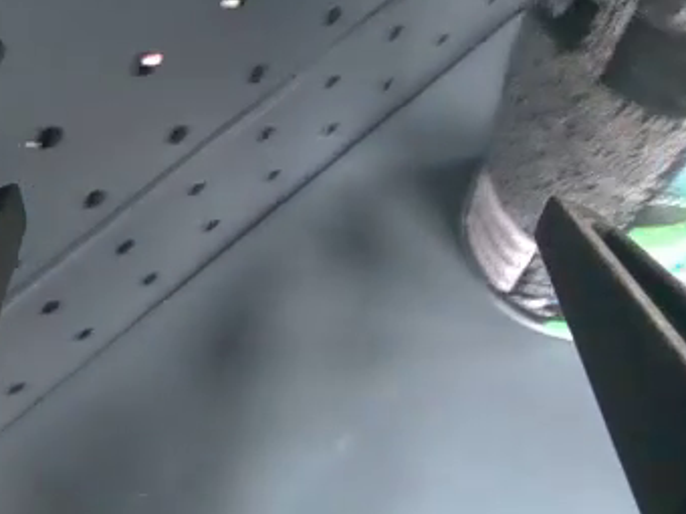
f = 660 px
1. Compute the depth of the point at (584,297) in camera coordinates.
A: 21cm B: 12cm
B: 12cm
2. Who is nearer to the camera, the point at (666,363) or the point at (109,404)?
A: the point at (109,404) B: the point at (666,363)
B: the point at (666,363)
3. Check if the point at (111,279) is closer to camera than the point at (416,73).
A: No B: Yes
B: Yes
4. Tell me the distance from the camera to the point at (196,454).
A: 8cm B: 2cm C: 4cm D: 18cm
D: 18cm
5. Estimate the distance that separates the point at (111,279) and the point at (109,404).
A: 2cm B: 4cm
B: 4cm
6. Give me the range from the camera to the point at (404,29).
A: 12cm B: 4cm C: 7cm D: 20cm
D: 20cm
7. Based on this photo, what's the distance between the point at (196,454) and the point at (404,29)?
A: 14cm B: 5cm C: 8cm
A: 14cm
